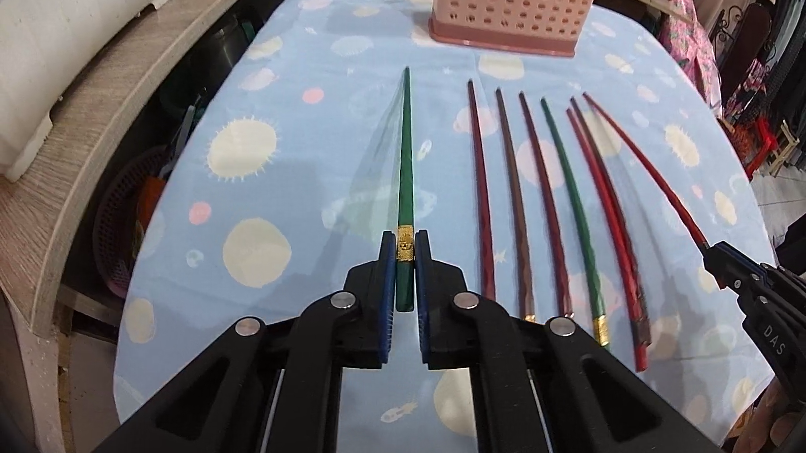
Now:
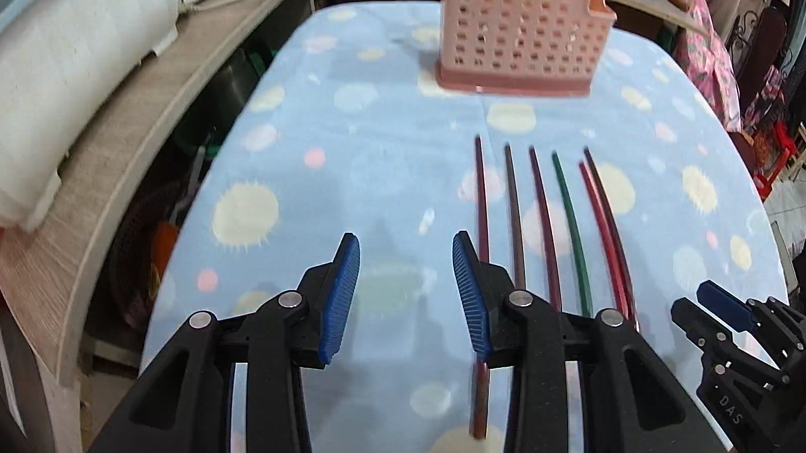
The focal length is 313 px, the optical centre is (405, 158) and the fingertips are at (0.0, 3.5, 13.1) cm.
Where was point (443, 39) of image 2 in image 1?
out of view
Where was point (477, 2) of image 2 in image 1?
out of view
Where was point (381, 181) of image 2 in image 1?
[378, 114]
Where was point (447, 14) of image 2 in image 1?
out of view
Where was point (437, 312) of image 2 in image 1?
[439, 235]
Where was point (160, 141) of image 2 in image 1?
[159, 78]
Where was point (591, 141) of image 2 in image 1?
[577, 93]
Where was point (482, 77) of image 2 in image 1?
[474, 31]
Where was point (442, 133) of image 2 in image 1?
[436, 77]
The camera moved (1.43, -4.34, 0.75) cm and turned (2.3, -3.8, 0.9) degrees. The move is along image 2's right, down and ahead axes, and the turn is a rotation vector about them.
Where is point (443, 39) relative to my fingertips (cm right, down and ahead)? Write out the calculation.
Same point in image 1: out of view, so can't triangulate
Depth by eye ≈ 29.2 cm
Right of the camera ≈ 3.8 cm
Down from the camera ≈ -11.7 cm
From the fingertips = (right, down, depth) - fingertips = (3.8, -11.7, 29.2) - (0.0, 3.5, 13.1) = (3.8, -15.2, 16.1) cm
Is that point where the fingertips would close? no
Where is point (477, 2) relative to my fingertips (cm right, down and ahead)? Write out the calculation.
Same point in image 1: out of view, so can't triangulate
Depth by eye ≈ 25.0 cm
Right of the camera ≈ 6.4 cm
Down from the camera ≈ -14.0 cm
From the fingertips = (right, down, depth) - fingertips = (6.4, -14.0, 25.0) - (0.0, 3.5, 13.1) = (6.4, -17.5, 11.9) cm
Is that point where the fingertips would close? no
